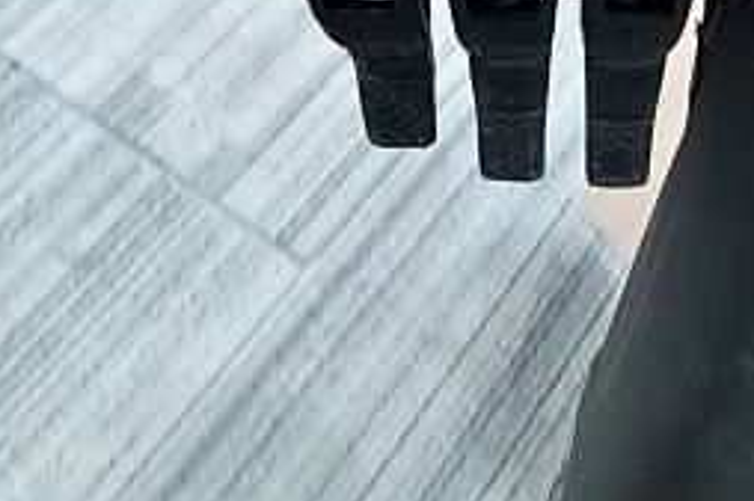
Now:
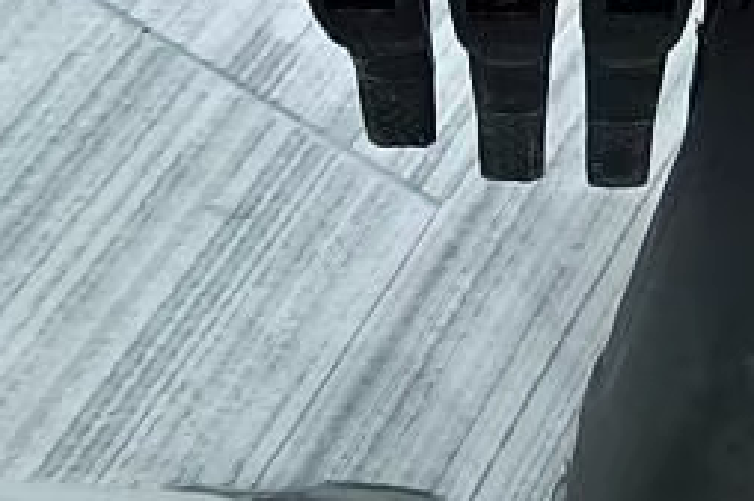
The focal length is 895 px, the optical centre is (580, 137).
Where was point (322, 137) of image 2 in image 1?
[187, 187]
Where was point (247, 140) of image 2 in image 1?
[107, 186]
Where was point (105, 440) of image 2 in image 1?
out of view
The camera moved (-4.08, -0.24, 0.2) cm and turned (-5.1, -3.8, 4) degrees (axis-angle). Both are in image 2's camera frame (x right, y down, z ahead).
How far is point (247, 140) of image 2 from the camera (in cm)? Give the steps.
In image 1: (107, 186)
Lens distortion: small
With the camera's turn undone = (107, 186) rotated by (5.1, 3.8, -4) degrees = (183, 136)
Disparity in x = 183 - 247 = -64 px
Pixels from centre = 183 - 580 = -397 px
Depth = (focal length × move right - pixels from centre × move ahead) / disparity = (895 × (-4.08) - (-397) × 0.2) / (-64) = (-3651.6 - (-79.4)) / (-64) = -3572.2 / (-64) = 55.8 cm
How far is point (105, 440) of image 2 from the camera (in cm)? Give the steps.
In image 1: out of view, so can't triangulate
Estimated depth ≈ 50.5 cm
